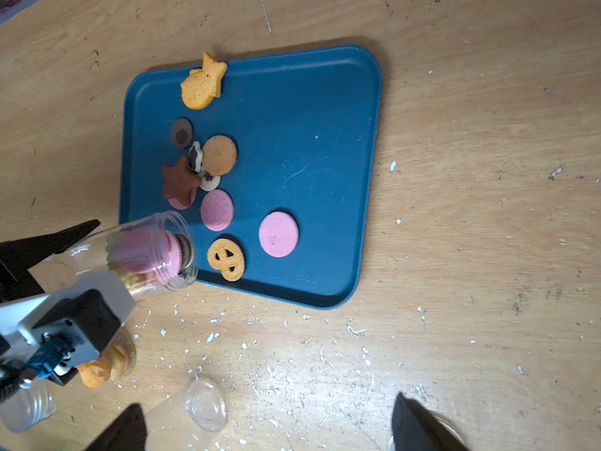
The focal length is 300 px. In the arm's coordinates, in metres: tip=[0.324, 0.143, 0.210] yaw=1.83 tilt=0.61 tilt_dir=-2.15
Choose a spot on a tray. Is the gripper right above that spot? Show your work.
Tray: at (319, 142)
Going straight down, the gripper lands at: (361, 301)
Offset right in the picture ≈ -0.039 m
Offset up in the picture ≈ 0.138 m
Picture right, in the arm's axes = (cos(yaw), sin(yaw)) = (cos(1.83), sin(1.83)) = (-0.256, 0.967)
Picture up, in the arm's axes = (-sin(yaw), cos(yaw)) = (-0.967, -0.256)
Move = offset right × picture right + offset up × picture up = -0.039 × (-0.256, 0.967) + 0.138 × (-0.967, -0.256) = (-0.123, -0.073) m
New position = tip + move = (0.324, 0.143) + (-0.123, -0.073) = (0.201, 0.070) m
Distance to move = √((-0.123)² + (-0.073)²) = 0.143 m
Lined up (within 0.02 m)? 0.143 ≥ 0.02, so no
